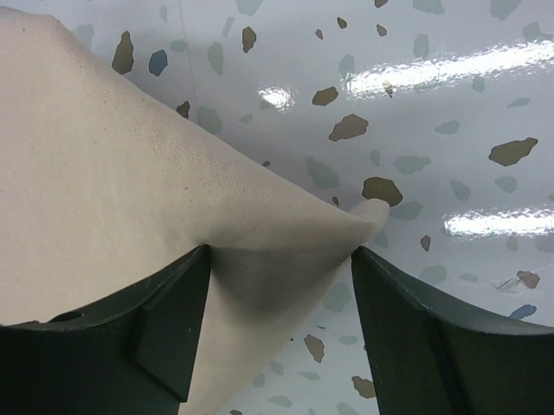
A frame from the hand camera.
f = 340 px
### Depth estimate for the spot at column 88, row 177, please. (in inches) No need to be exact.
7 inches.

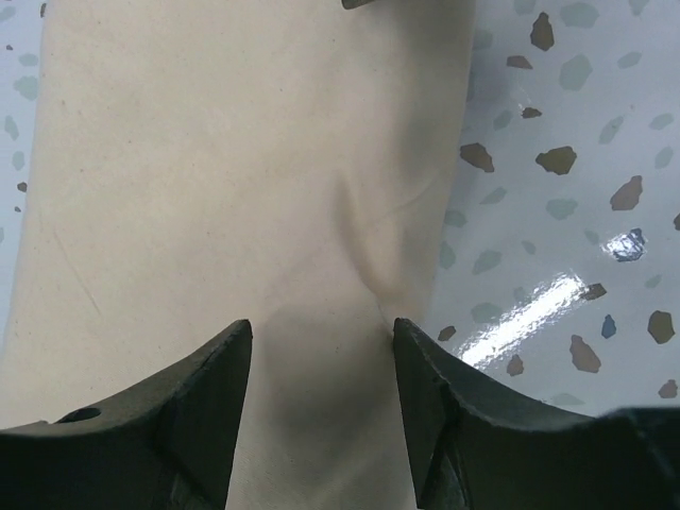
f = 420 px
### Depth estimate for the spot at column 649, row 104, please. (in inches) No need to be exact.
8 inches.

